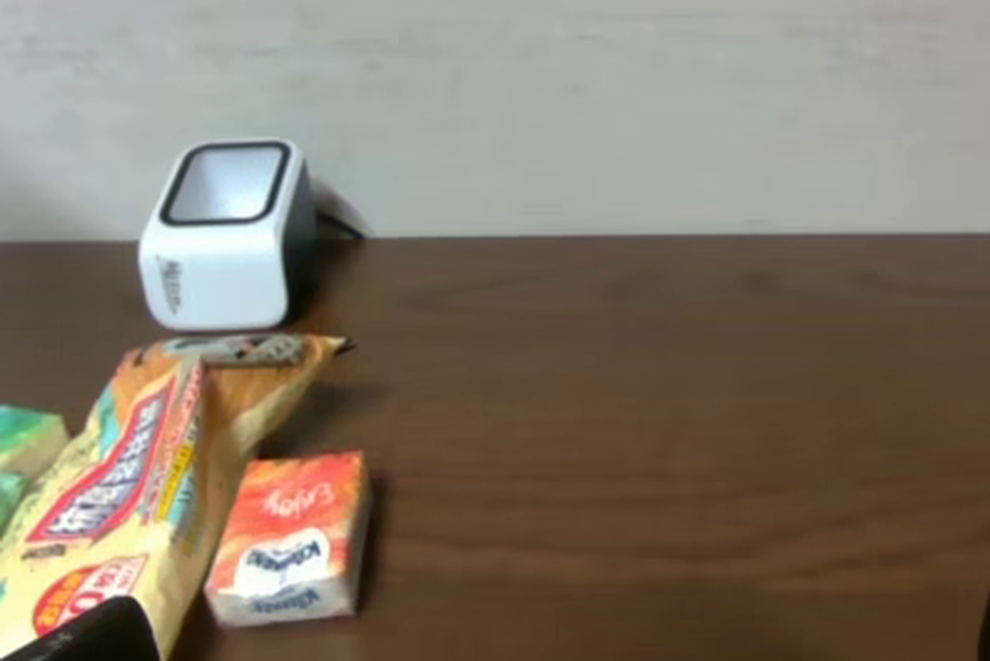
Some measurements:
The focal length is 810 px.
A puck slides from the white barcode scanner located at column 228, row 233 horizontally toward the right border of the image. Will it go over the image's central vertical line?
Yes

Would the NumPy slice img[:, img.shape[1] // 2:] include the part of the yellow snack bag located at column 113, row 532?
No

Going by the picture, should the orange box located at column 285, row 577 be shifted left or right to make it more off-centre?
Left

